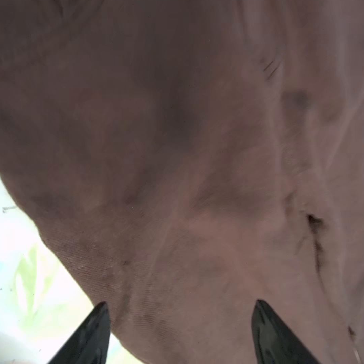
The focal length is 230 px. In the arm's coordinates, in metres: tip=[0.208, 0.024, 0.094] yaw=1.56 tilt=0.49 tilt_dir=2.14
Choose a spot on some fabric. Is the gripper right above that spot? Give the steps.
Fabric: at (180, 134)
Going straight down, the gripper lands at: (136, 235)
Error right in the picture ≈ 0.031 m
Error up in the picture ≈ 0.064 m
Picture right, in the arm's axes = (cos(yaw), sin(yaw)) = (cos(1.56), sin(1.56)) = (0.011, 1.000)
Picture up, in the arm's axes = (-sin(yaw), cos(yaw)) = (-1.000, 0.011)
Move = error right × picture right + error up × picture up = 0.031 × (0.011, 1.000) + 0.064 × (-1.000, 0.011) = (-0.064, 0.032) m
Target = tip + move = (0.208, 0.024) + (-0.064, 0.032) = (0.144, 0.056) m
Distance to move = √((-0.064)² + 0.032²) = 0.072 m
Lined up (within 0.02 m)? 0.072 ≥ 0.02, so no
